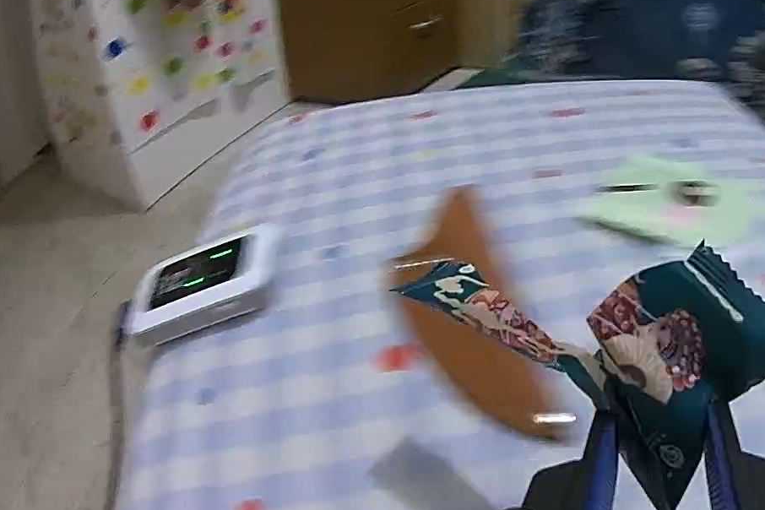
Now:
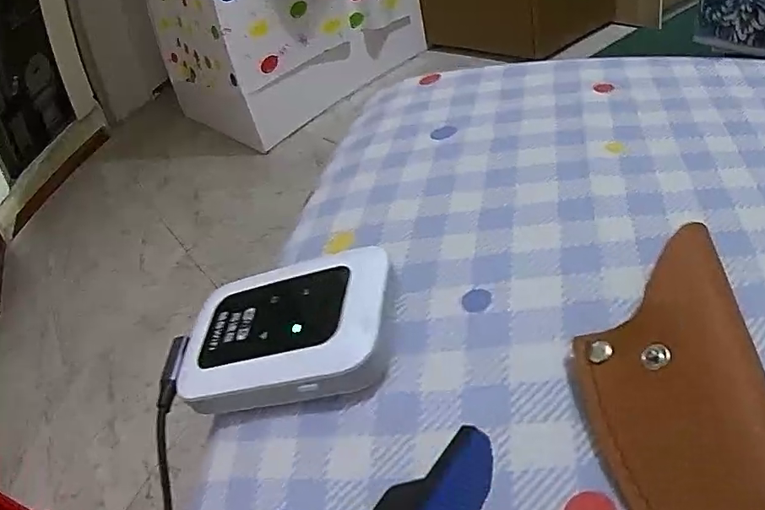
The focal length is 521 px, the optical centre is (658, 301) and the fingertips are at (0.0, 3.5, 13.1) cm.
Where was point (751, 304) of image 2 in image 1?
[508, 236]
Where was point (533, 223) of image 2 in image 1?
[370, 205]
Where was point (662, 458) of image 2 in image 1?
[437, 318]
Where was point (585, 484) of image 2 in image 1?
[393, 341]
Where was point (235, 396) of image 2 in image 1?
[173, 323]
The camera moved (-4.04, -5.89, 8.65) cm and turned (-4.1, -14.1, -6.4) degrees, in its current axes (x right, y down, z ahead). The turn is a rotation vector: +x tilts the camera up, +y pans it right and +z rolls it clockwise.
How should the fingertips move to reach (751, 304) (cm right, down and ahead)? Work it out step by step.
Match in image 1: (508, 236)
Lens distortion: small
With the camera's turn undone = (508, 236) rotated by (4.1, 14.1, 6.4) degrees = (649, 192)
Disparity in y = 192 - 304 = -112 px
Pixels from centre = 192 - 301 = -109 px
Depth = (focal length * move down - pixels from centre * move ahead) / disparity = (521 * (-5.89) - (-109) * 8.65) / (-112) = (-3068.69 - (-942.85)) / (-112) = -2125.84 / (-112) = 19.0 cm
Right of the camera = (x - centre x) * depth / focal length = (751 - 658) * 19.0 / 521 = 3.4 cm
Down from the camera = (y - centre y) * depth / focal length = (304 - 301) * 19.0 / 521 = 0.1 cm
From the fingertips = (right, down, depth) - fingertips = (3.4, 0.1, 19.0) - (0.0, 3.5, 13.1) = (3.4, -3.4, 5.9) cm
Between the fingers? no
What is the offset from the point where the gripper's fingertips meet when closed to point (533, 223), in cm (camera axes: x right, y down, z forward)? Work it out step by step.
Match in image 1: (370, 205)
Lens distortion: too large to triangulate
Depth ≈ 21.0 cm
Right of the camera ≈ -5.2 cm
Down from the camera ≈ -3.2 cm
From the fingertips = (right, down, depth) - fingertips = (-5.2, -3.2, 21.0) - (0.0, 3.5, 13.1) = (-5.2, -6.7, 7.9) cm
Between the fingers? no
